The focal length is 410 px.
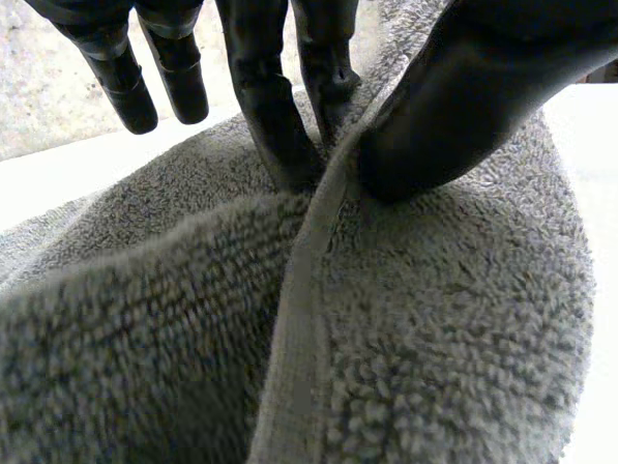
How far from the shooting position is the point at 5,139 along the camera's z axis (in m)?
0.586

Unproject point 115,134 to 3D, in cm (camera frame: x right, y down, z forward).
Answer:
(-32.3, -16.3, 67.7)

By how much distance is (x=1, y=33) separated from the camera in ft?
1.828

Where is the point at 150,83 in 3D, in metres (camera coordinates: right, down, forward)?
(-0.279, -0.261, 0.714)

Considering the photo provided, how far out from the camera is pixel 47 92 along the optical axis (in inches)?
23.97

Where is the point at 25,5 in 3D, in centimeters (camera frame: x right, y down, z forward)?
(-39.6, -31.6, 56.9)

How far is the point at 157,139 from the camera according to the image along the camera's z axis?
0.623 m

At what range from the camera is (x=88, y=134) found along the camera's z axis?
0.661 meters

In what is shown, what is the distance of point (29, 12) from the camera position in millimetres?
575

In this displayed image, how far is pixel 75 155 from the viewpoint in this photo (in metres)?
0.578

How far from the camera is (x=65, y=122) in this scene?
2.083 feet

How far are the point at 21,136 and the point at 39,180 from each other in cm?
16.5

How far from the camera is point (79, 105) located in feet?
2.113
